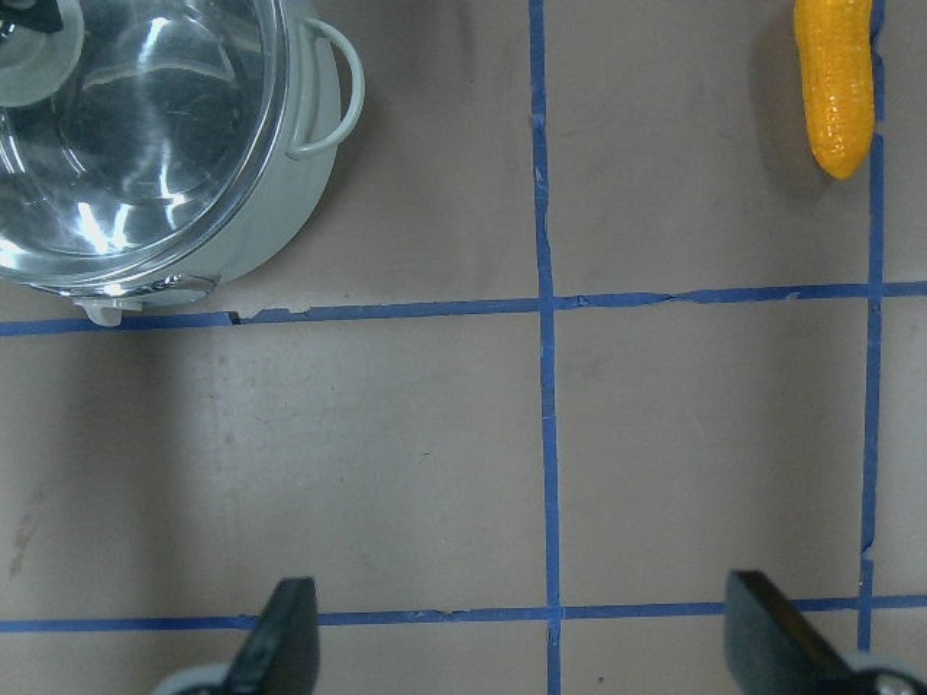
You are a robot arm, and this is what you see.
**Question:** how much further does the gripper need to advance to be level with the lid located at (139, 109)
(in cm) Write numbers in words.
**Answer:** twenty-eight centimetres

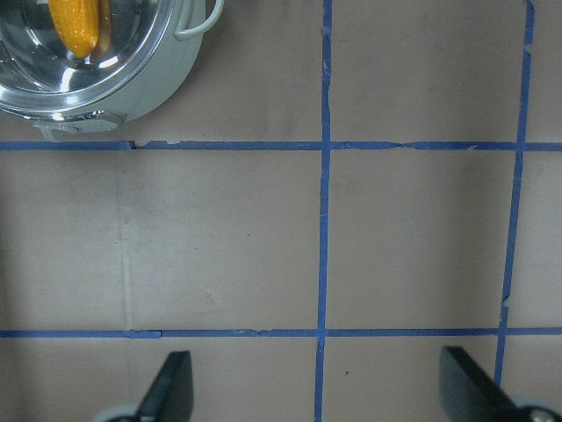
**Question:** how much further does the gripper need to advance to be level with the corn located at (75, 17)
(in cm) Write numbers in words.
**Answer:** twenty-five centimetres

